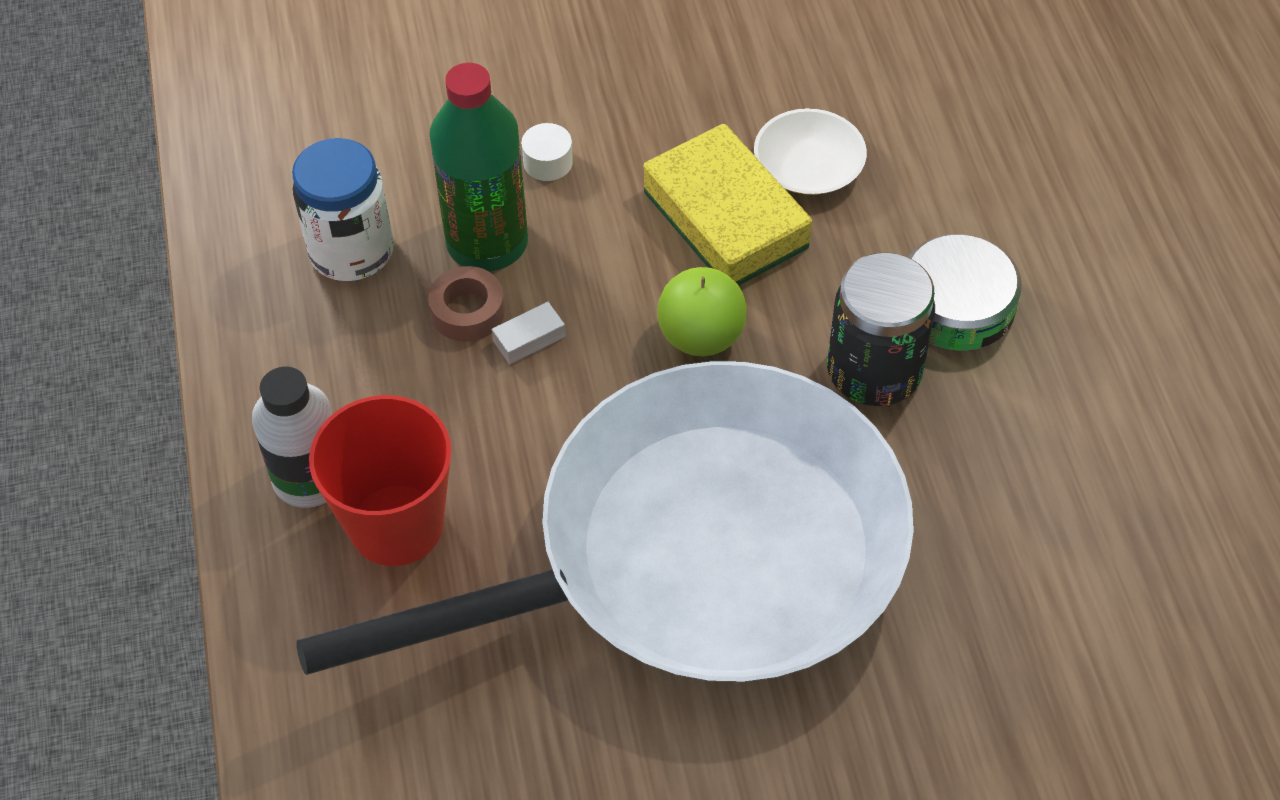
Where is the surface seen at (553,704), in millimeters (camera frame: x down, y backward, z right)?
(193, -1201, -55)

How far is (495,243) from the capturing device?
1370 mm

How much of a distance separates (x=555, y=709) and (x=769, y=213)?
406 mm

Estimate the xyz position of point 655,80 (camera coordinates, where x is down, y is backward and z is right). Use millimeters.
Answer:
(-253, -1500, 12)

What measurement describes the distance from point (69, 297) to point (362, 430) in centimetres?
136.8

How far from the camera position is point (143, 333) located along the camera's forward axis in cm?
244.4

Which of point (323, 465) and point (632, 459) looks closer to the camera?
point (323, 465)

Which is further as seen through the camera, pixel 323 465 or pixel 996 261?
pixel 996 261

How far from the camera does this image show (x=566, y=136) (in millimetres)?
1437

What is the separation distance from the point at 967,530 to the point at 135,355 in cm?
145.1

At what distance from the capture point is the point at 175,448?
2345 mm

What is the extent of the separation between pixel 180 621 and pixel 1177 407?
1.298m

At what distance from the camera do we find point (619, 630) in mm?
1216

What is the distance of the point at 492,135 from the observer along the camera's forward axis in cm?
129.1

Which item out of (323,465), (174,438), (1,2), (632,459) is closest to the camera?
(323,465)

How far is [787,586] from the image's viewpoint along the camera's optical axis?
124.2 cm

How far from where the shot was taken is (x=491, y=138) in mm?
1292
